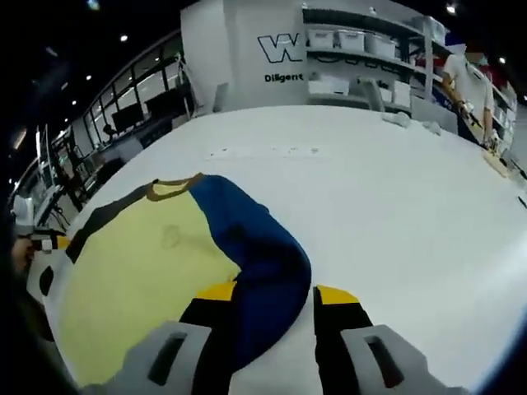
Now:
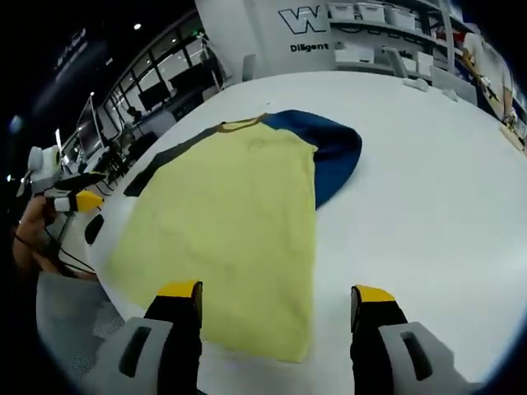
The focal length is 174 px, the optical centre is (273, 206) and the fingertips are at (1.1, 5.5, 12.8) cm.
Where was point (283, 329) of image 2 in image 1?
out of view
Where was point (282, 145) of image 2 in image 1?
[195, 250]
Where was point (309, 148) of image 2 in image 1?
[226, 269]
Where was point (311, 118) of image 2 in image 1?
[241, 204]
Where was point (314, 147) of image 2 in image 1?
[236, 267]
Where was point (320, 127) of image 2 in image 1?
[247, 229]
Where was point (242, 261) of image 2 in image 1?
out of view
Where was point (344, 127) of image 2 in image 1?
[279, 238]
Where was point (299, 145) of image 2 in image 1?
[215, 258]
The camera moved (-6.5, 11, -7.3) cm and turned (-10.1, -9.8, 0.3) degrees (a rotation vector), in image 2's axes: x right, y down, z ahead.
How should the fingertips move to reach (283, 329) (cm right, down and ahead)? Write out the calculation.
In image 1: out of view, so can't triangulate
Estimated depth ≈ 11.5 cm
Right of the camera ≈ 0.8 cm
Down from the camera ≈ 10.0 cm
From the fingertips = (right, down, depth) − fingertips = (0.8, 10.0, 11.5) − (1.1, 5.5, 12.8) = (-0.3, 4.5, -1.3) cm
If I closed now, would that point be between the fingertips? no
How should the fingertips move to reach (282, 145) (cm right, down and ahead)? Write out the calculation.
In image 1: (195, 250)
Lens distortion: small
With the camera's turn undone = (195, 250) rotated by (10.1, 9.8, -0.3) degrees = (230, 217)
Parallax in y = 217 − 145 = 72 px
Pixels from centre = 217 − 206 = 11 px
Depth = (focal length × move down − pixels from centre × move ahead) ÷ parallax = (174 × 11 − 11 × (-7.3)) ÷ 72 = (1914 − (-80.3)) ÷ 72 = 1994.3 ÷ 72 = 27.7 cm
Right of the camera ≈ 1.5 cm
Down from the camera ≈ -10.2 cm
From the fingertips = (right, down, depth) − fingertips = (1.5, -10.2, 27.7) − (1.1, 5.5, 12.8) = (0.4, -15.7, 14.9) cm
If I closed now, would that point be between the fingertips? no
